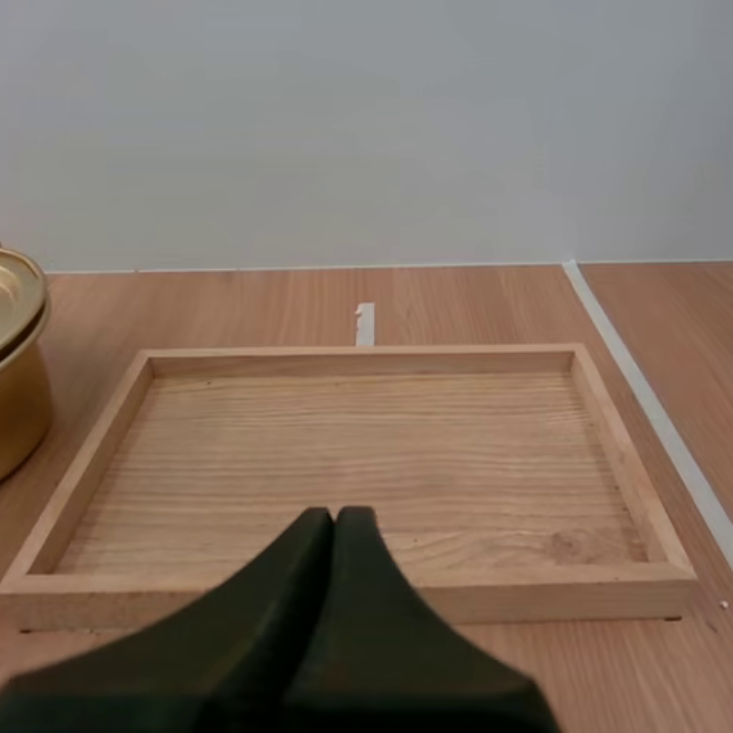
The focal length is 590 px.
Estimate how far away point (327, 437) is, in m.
0.305
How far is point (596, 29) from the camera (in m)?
0.376
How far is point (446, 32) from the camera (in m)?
0.374
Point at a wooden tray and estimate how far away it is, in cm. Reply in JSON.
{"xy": [494, 458], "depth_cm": 29.2}
